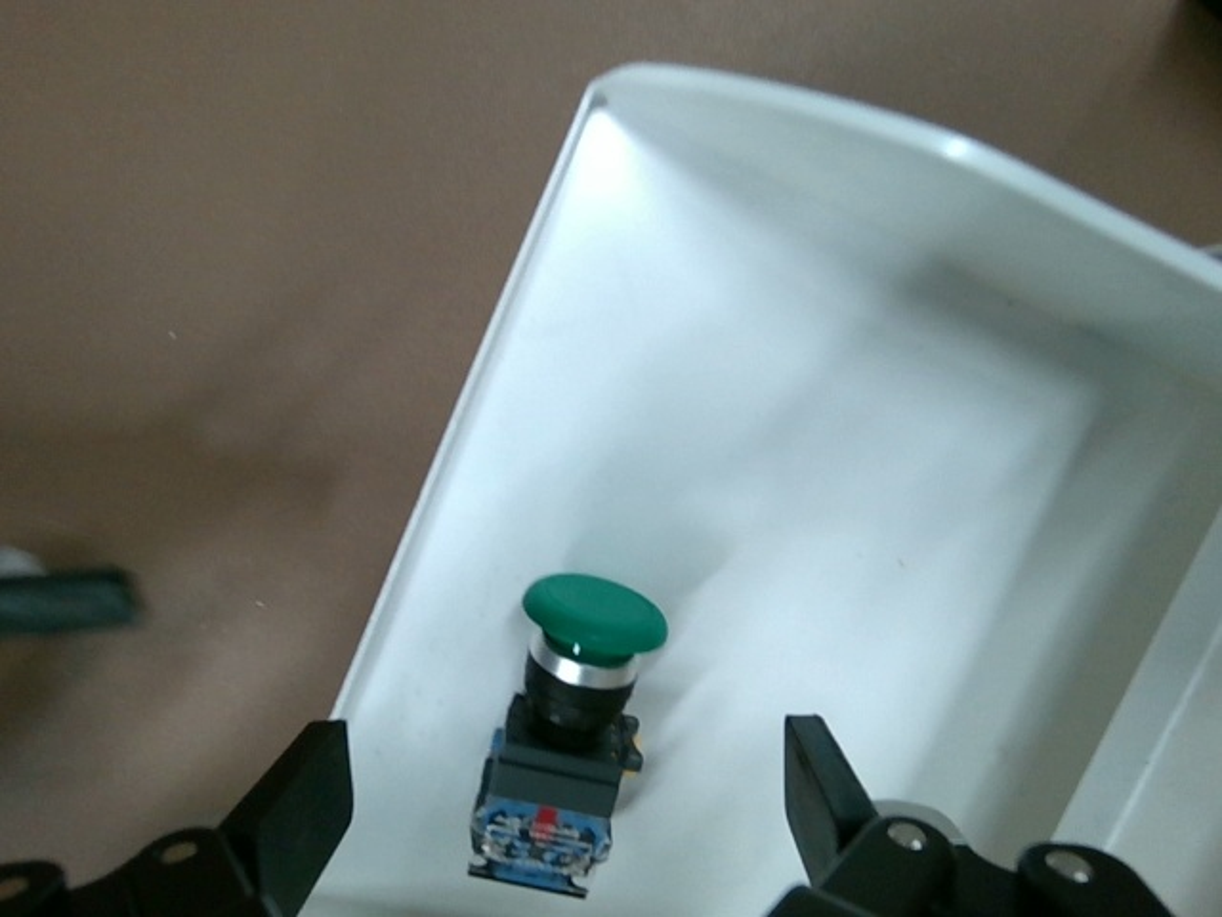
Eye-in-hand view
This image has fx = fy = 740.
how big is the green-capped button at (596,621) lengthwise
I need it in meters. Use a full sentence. End to end, the green-capped button at (596,621) spans about 0.041 meters.
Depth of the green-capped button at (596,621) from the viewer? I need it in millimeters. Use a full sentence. The green-capped button at (596,621) has a depth from the camera of 199 millimeters.
